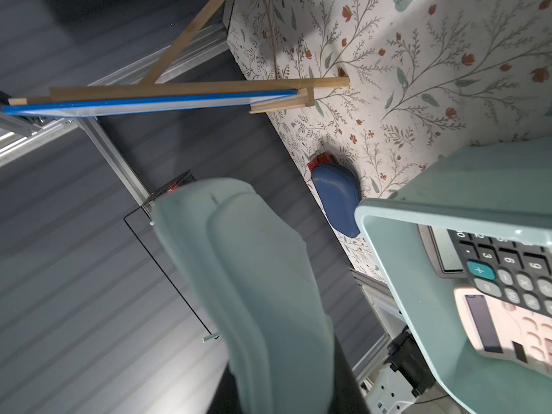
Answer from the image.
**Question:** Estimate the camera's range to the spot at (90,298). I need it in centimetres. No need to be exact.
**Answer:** 61

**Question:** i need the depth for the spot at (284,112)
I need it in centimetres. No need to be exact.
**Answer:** 59

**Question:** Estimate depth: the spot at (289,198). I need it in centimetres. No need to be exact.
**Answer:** 73

